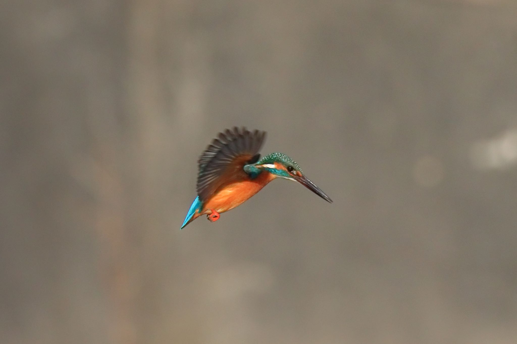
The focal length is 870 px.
Let me check the distance from point x=269, y=166 to the flying bird at x=239, y=173. Tell me briefly.
Just about 3.2 centimetres.
How far from point x=207, y=174 is point x=209, y=166? Answer in a sentence.
I'd say 0.8 centimetres.
Report the depth value at the flying bird at x=239, y=173. Answer in a sentence.
It's roughly 86.3 centimetres from the lens.
For this image, determine the depth of point x=269, y=166. Answer in a sentence.
Its depth is about 85.0 centimetres.
i need the depth for point x=209, y=166
Tell me briefly.
Roughly 85.2 centimetres.
If I'm looking through this camera, how far away is point x=207, y=174? Tell me briefly.
Somewhere near 85.3 centimetres.
